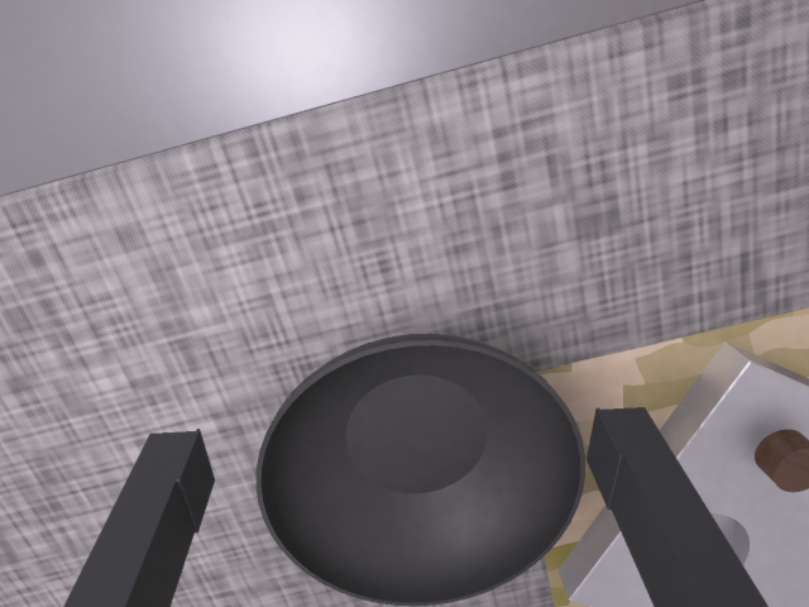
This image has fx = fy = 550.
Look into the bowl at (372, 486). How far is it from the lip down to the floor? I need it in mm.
26 mm
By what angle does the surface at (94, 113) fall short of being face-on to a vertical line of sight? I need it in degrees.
0 degrees
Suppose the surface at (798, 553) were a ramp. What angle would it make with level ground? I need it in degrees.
0 degrees
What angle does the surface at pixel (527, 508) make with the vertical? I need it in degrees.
41 degrees
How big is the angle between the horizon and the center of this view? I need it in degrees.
68 degrees
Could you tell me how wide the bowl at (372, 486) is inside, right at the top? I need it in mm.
98 mm
